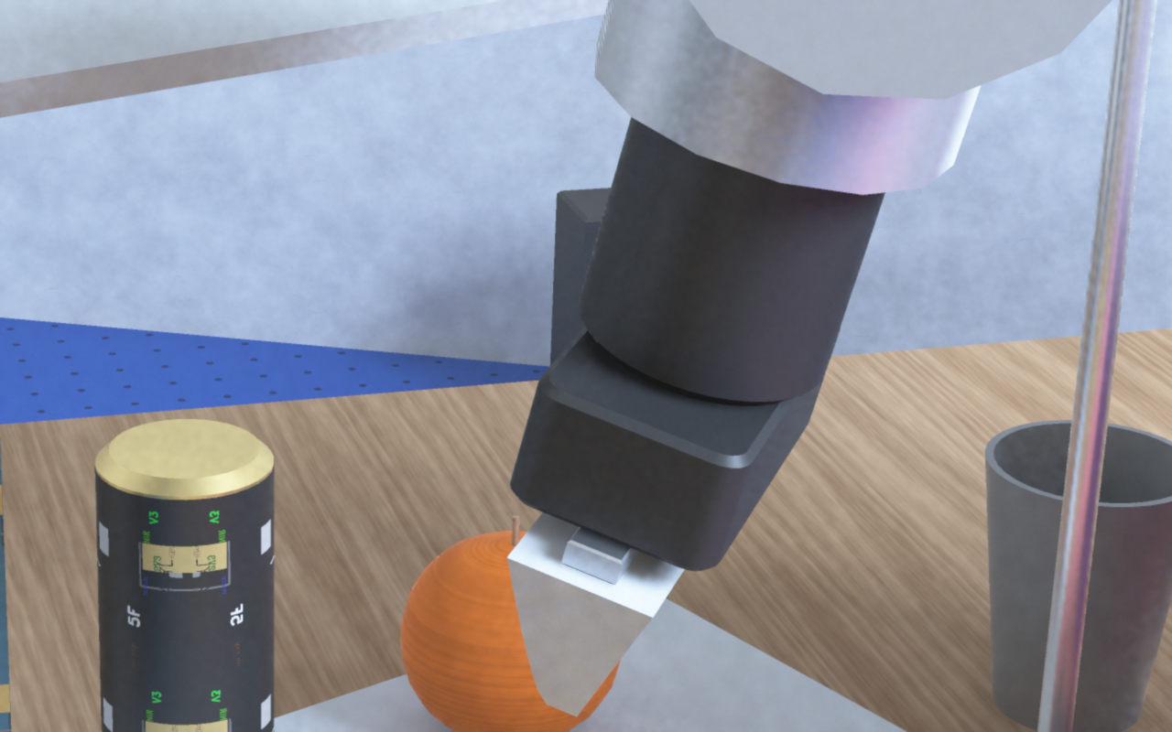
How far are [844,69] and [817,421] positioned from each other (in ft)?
2.513

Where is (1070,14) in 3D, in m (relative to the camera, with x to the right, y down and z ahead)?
(0.086, -0.062, 0.507)

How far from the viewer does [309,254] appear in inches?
132.36

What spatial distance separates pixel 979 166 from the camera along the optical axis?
3211 mm

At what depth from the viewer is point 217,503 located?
83.8cm

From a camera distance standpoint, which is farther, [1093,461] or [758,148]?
[1093,461]

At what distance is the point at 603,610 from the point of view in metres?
0.575

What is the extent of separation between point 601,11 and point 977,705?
0.405 meters

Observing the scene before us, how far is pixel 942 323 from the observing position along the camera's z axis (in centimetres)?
328.3

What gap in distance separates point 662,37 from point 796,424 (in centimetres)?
11.0

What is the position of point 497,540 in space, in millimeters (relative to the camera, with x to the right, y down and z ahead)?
(-30, 58, 959)

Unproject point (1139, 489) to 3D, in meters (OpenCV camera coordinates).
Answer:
(0.198, 0.044, 1.029)

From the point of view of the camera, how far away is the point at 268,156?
10.909 ft

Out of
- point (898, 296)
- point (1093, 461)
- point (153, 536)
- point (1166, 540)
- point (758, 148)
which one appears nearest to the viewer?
point (758, 148)

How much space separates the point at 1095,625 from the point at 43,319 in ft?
8.506

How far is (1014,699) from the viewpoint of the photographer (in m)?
1.015

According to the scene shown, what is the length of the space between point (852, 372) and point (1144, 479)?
12.29 inches

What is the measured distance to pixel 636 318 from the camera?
0.576 meters

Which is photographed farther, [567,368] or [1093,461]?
[1093,461]

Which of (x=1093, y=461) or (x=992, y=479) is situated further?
(x=992, y=479)

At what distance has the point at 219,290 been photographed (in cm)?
339.4

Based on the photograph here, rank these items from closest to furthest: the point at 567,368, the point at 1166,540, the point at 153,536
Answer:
1. the point at 567,368
2. the point at 153,536
3. the point at 1166,540

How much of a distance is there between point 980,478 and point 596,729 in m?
0.298
